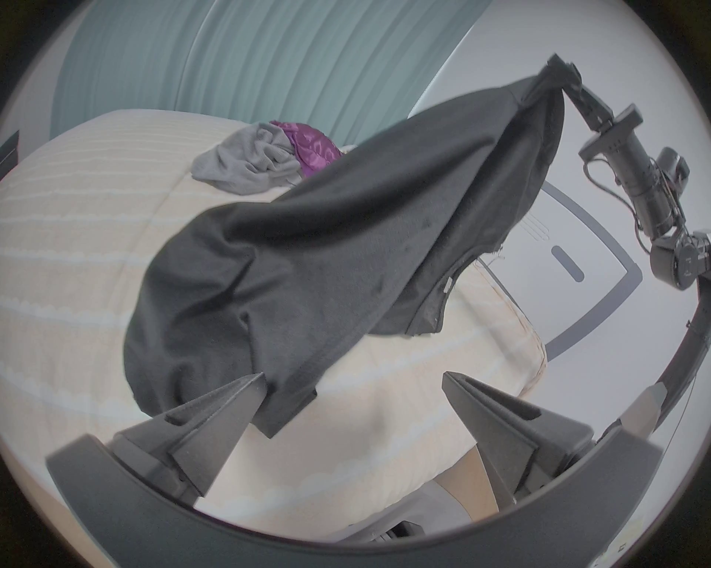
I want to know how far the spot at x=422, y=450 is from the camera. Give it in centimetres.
approx. 15.2 centimetres
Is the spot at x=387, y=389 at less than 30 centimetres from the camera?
yes
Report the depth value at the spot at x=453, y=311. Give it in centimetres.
approx. 36.3 centimetres
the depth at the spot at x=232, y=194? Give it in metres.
approx. 0.282 metres
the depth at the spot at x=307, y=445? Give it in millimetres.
approx. 119 millimetres
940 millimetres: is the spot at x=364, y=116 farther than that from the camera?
yes
